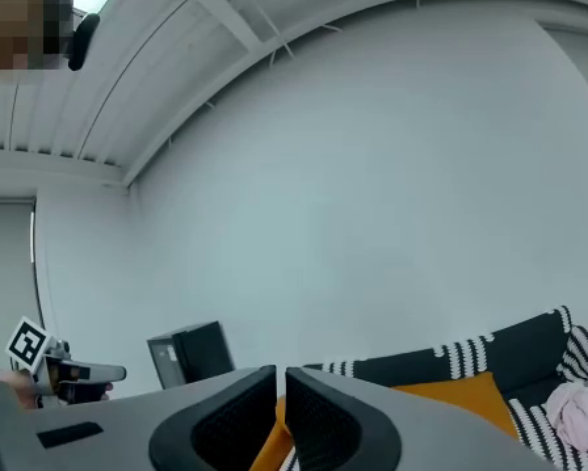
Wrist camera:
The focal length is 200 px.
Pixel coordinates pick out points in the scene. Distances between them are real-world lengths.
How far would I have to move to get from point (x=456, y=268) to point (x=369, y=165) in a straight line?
Around 65 centimetres, point to point.
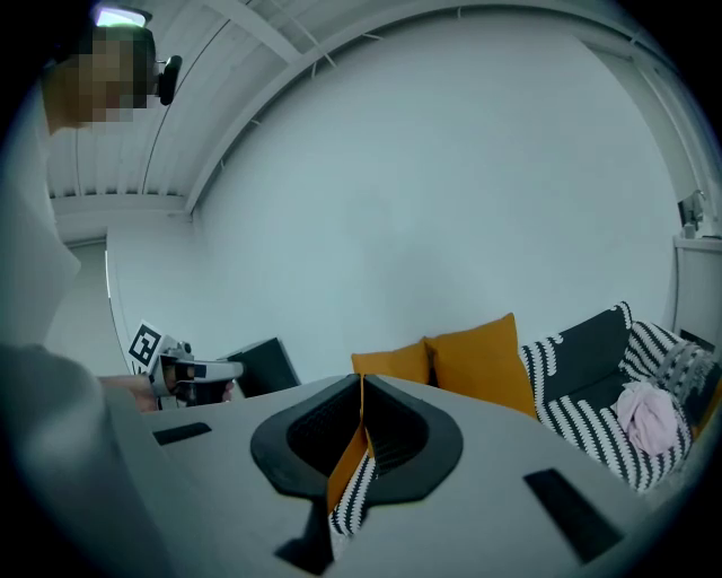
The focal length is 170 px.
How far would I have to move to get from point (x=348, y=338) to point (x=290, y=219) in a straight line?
Around 71 centimetres, point to point.
